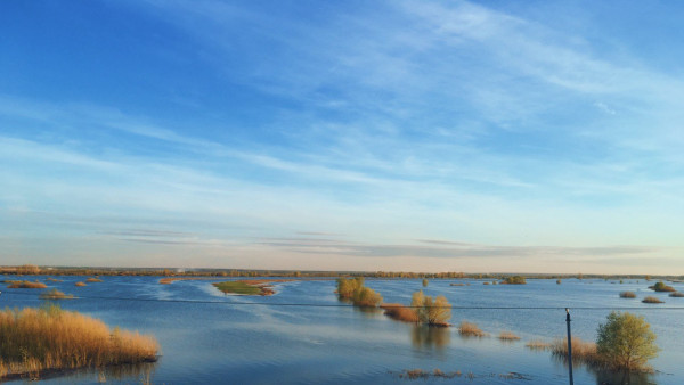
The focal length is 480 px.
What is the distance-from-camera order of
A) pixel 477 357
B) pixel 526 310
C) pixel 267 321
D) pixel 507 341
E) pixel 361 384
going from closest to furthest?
pixel 361 384, pixel 477 357, pixel 507 341, pixel 267 321, pixel 526 310

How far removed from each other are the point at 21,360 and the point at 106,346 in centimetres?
465

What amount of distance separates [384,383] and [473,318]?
36988 mm

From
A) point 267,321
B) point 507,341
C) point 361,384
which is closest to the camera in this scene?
point 361,384

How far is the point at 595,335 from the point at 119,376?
4487cm

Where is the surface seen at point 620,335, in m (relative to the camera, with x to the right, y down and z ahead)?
(19.33, 9.92, 33.31)

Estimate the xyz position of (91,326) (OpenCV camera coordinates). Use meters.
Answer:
(-16.24, 8.69, 31.17)

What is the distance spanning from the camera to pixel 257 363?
1329 inches

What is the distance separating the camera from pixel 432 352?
3912cm

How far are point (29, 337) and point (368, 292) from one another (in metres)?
55.6

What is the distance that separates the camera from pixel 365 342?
143 feet

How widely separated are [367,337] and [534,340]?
16.1m

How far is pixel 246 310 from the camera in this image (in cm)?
6700

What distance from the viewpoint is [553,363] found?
117 ft

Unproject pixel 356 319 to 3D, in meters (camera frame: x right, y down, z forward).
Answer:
(1.78, 15.86, 59.94)

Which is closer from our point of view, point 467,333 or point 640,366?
point 640,366

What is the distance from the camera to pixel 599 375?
32281mm

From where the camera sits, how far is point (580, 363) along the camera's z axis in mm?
35406

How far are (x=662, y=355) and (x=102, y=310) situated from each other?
62136 mm

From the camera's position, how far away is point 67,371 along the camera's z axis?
28438 millimetres

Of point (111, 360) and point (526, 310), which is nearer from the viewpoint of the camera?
point (111, 360)

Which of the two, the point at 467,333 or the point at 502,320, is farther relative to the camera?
the point at 502,320

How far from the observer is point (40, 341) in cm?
2967
